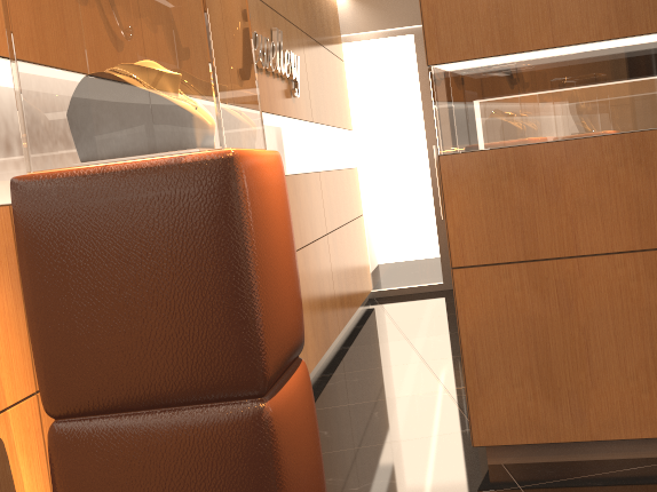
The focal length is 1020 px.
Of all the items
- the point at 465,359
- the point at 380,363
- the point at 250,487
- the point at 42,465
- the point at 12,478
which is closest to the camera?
the point at 250,487

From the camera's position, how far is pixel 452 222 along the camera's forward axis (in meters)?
4.55

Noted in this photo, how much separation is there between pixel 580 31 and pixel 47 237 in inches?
116

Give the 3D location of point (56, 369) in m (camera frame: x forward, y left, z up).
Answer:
(2.04, 0.53, -0.24)

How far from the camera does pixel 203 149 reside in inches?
78.5

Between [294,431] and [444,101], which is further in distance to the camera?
[444,101]

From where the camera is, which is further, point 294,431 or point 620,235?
point 620,235

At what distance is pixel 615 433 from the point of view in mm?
4423

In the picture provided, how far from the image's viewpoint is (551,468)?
4.49 metres

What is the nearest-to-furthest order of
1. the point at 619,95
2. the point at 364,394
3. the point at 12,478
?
the point at 12,478 < the point at 619,95 < the point at 364,394

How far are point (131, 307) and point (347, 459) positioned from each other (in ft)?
10.8

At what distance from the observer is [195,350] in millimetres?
1994

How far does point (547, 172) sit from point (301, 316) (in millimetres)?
2342

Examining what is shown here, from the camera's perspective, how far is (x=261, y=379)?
1991 millimetres

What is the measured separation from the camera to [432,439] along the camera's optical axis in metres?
5.23

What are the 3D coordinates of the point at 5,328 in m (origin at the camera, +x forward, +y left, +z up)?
(2.70, 0.83, -0.21)

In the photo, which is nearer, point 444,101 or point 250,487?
point 250,487

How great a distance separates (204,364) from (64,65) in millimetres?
640

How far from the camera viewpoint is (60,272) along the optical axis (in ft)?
6.62

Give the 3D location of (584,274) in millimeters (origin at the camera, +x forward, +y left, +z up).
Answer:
(4392, -1124, -124)

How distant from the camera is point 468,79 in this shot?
4.47 metres

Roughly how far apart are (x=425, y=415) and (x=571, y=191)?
189 cm

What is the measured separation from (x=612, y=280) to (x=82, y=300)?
2903 millimetres
